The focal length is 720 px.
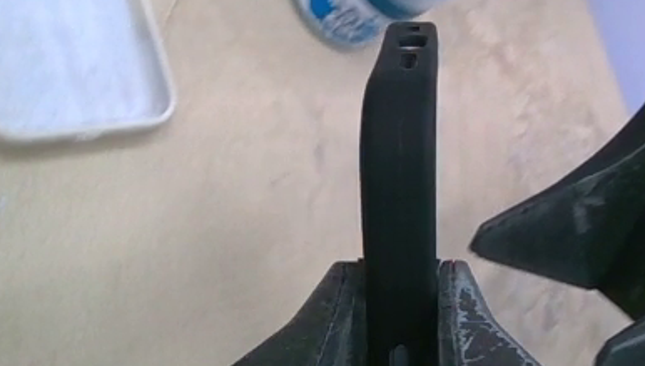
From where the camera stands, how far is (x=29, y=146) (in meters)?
0.265

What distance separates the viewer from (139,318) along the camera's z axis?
275 mm

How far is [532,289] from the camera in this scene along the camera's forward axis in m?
0.460

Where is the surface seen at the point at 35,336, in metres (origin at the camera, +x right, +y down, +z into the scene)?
(-0.090, 0.049, 0.250)

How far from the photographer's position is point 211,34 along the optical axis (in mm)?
336

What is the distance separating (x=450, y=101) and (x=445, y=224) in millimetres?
88

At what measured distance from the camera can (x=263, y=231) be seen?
324 mm

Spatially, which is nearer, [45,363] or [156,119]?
[45,363]

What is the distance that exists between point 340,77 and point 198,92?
9.3cm

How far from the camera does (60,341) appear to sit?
254 mm

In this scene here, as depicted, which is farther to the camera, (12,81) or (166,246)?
(166,246)

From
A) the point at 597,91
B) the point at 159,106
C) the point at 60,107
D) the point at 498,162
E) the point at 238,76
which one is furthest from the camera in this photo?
the point at 597,91

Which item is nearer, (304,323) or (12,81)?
(304,323)

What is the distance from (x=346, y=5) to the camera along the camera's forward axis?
36.2cm

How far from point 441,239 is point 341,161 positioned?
0.270ft

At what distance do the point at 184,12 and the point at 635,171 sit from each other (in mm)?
207

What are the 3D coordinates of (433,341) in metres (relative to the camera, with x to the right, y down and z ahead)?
(0.018, 0.026, 0.116)

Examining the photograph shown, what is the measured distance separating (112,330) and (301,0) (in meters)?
0.191

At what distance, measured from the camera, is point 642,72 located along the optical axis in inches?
26.94

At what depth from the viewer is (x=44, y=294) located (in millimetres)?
255

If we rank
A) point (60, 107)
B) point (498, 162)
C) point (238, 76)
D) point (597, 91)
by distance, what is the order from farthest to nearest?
point (597, 91)
point (498, 162)
point (238, 76)
point (60, 107)

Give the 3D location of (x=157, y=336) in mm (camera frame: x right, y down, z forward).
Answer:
(-58, 56, 277)

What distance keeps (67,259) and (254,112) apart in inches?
4.38
